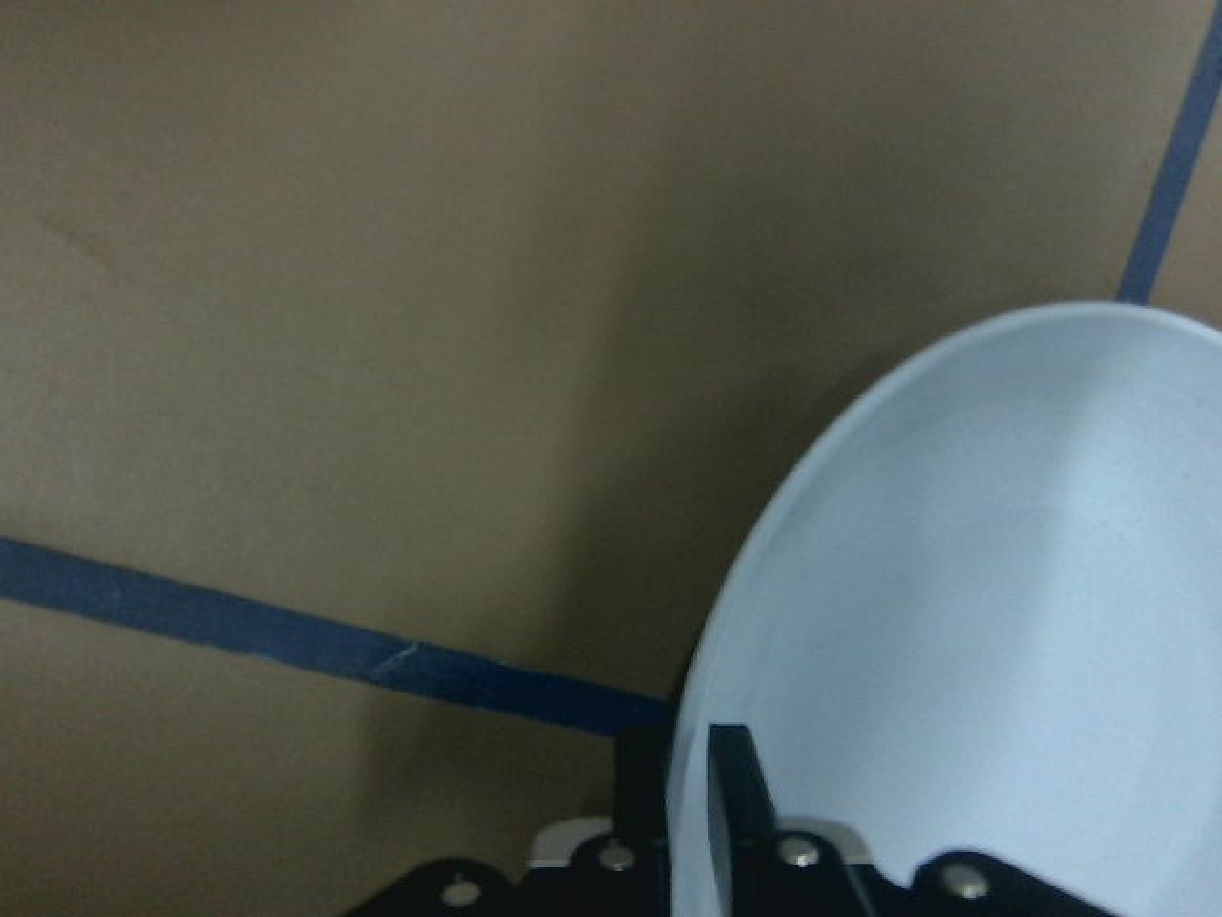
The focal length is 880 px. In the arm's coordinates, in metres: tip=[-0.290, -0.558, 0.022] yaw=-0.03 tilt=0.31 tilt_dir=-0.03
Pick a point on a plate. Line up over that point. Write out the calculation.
Plate: pixel (961, 640)
Spot straight below the gripper: (636, 723)
Offset right in the image ≈ 0.082 m
Offset up in the image ≈ 0.009 m
Image right, in the arm's axes = (cos(yaw), sin(yaw)) = (cos(-0.03), sin(-0.03)) = (1.000, -0.030)
Image up, in the arm's axes = (-sin(yaw), cos(yaw)) = (0.030, 1.000)
Move = offset right * image right + offset up * image up = 0.082 * (1.000, -0.030) + 0.009 * (0.030, 1.000) = (0.082, 0.007) m
Target = tip + move = (-0.290, -0.558) + (0.082, 0.007) = (-0.208, -0.551) m
Distance to move = sqrt(0.082^2 + 0.007^2) = 0.082 m
Lined up before the move (within 0.02 m)? 0.082 >= 0.02, so no
